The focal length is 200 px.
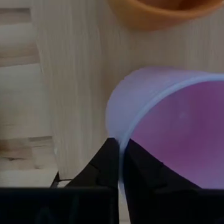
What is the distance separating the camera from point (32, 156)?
10.52 inches

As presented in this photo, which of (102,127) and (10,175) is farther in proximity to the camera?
(10,175)

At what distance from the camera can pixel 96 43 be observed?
19.0cm

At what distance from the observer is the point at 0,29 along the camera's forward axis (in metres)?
0.226

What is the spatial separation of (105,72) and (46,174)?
6.71 inches

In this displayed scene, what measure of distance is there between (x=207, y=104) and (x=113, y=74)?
8.8 cm

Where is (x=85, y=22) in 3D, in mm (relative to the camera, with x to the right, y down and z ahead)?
(-25, -83, 186)

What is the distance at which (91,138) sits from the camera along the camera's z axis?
0.215m

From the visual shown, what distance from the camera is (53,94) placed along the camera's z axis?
20.3 centimetres

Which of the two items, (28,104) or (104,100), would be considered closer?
(104,100)

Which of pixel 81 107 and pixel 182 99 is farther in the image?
pixel 81 107

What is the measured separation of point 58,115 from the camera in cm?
20.8

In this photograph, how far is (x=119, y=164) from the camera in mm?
90

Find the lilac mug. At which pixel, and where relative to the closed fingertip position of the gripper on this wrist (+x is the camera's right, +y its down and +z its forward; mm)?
(204,127), offset (69, -8, 52)

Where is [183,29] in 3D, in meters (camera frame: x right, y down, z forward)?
(0.066, -0.076, 0.189)

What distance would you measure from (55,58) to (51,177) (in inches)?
6.63

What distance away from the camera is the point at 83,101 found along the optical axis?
0.672 feet
